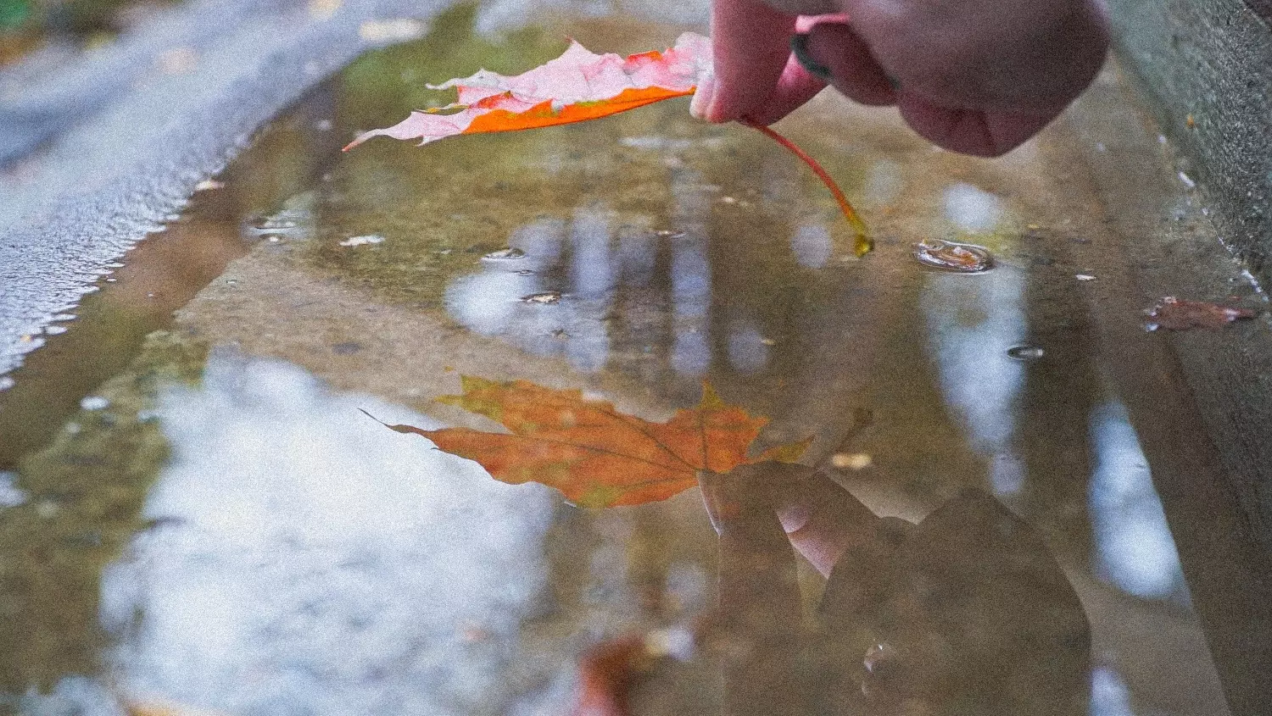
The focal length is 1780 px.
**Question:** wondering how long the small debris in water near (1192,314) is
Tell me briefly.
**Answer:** around 0.027 metres

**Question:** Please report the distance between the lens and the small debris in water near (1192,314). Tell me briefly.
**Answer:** About 0.455 metres from the camera.

